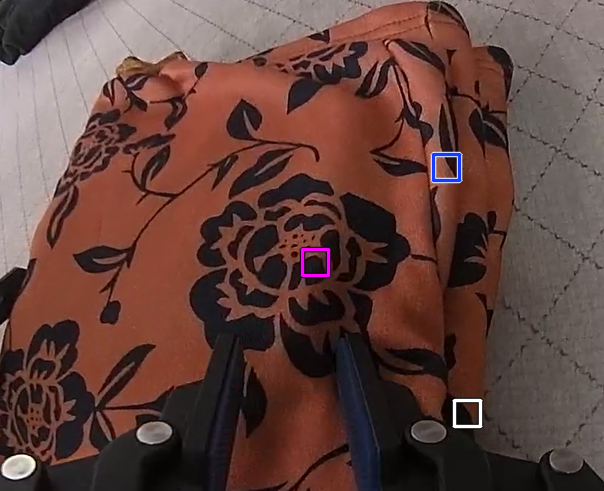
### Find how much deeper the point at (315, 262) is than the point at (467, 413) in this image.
0.024 m

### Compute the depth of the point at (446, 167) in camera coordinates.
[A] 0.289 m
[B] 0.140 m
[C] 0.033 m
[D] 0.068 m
B

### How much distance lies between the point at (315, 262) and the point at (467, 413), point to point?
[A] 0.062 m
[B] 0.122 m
A

